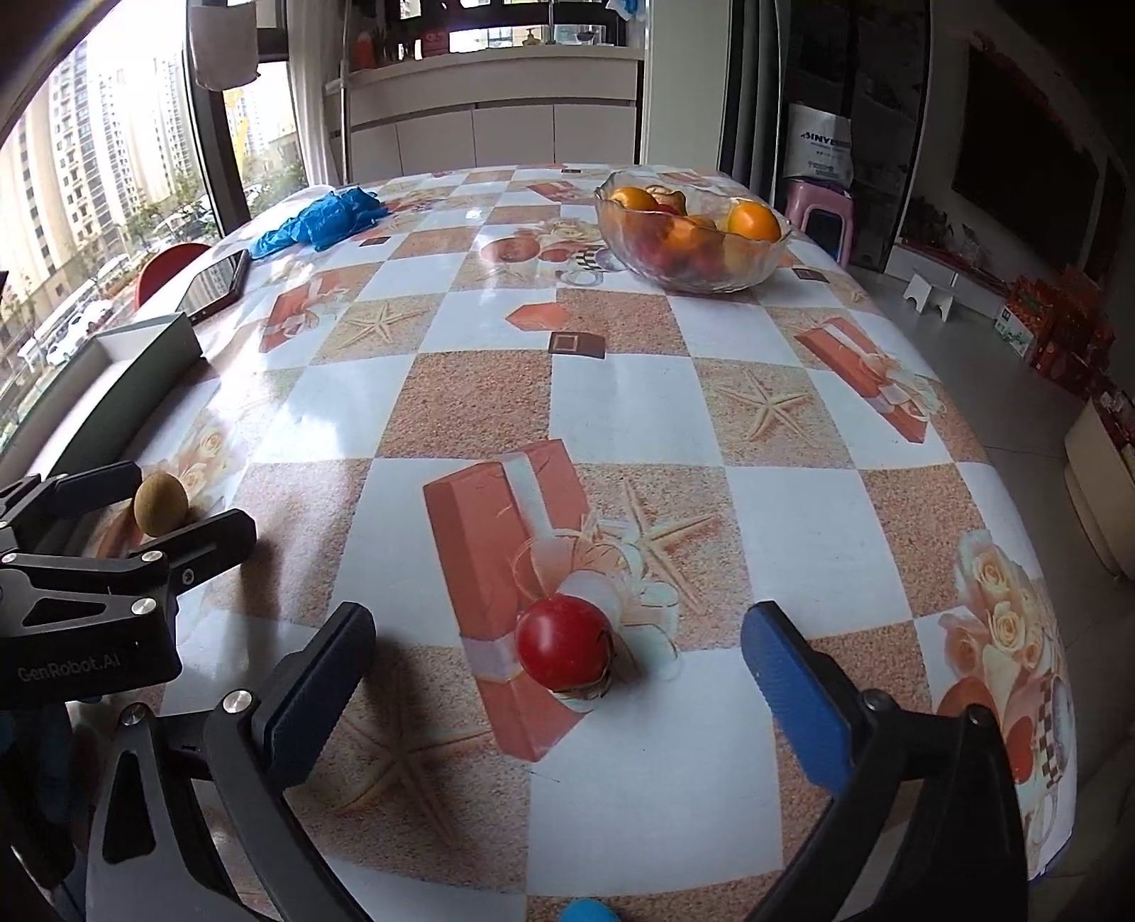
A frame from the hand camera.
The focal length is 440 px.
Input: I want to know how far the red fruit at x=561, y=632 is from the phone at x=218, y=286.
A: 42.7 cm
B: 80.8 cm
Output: A
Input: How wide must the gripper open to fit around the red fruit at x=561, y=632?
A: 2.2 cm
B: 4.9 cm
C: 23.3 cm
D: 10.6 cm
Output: A
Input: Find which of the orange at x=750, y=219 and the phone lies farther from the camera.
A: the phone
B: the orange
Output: A
